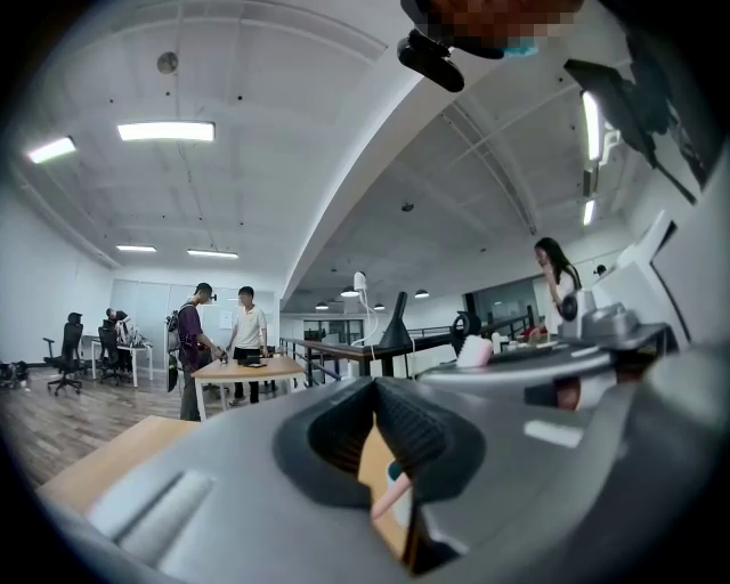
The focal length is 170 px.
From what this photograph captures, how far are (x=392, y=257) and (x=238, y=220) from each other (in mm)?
4421

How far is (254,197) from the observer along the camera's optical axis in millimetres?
2770

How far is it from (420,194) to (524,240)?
12.634ft

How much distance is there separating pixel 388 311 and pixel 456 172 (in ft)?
16.121

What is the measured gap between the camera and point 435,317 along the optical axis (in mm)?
5954

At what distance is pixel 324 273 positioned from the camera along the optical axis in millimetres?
6145

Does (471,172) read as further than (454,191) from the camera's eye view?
No

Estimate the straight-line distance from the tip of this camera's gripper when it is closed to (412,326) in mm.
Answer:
6841

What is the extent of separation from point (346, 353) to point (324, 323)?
535.3cm

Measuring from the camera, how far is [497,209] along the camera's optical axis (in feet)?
10.797

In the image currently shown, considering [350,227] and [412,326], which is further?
[412,326]

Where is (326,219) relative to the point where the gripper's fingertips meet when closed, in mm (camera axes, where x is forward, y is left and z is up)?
(1445, 424, 756)

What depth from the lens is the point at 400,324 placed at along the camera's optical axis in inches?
29.17

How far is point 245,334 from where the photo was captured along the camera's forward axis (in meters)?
2.309

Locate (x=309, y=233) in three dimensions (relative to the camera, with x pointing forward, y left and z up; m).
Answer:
(2.006, 0.749, 0.737)

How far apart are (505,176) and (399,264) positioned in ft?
13.566

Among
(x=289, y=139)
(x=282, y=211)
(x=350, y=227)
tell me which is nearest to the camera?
(x=289, y=139)

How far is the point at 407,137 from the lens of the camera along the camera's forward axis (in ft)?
2.615

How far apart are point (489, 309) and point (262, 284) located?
7.236 m

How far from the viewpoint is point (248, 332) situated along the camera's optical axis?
231.7 cm

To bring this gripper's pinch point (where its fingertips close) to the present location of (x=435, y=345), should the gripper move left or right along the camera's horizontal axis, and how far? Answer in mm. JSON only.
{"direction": "right", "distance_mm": 450}

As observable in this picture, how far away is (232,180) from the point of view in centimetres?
224.8

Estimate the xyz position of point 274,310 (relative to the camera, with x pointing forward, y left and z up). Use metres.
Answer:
(4.590, 2.766, -0.526)

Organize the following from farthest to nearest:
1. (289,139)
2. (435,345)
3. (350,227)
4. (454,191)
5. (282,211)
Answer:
(350,227), (282,211), (454,191), (289,139), (435,345)

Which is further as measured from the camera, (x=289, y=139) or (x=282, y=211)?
(x=282, y=211)

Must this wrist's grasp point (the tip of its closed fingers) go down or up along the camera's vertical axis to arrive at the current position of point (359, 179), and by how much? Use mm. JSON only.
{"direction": "up", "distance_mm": 875}

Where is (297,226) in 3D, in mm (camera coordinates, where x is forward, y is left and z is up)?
(3843, 1769, 1608)
